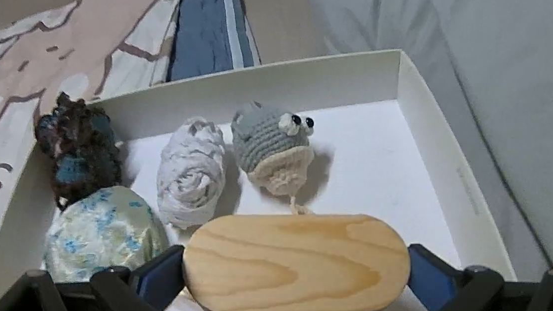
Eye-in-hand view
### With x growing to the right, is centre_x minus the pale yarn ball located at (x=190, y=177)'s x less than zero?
no

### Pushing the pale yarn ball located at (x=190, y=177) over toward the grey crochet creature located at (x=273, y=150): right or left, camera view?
right

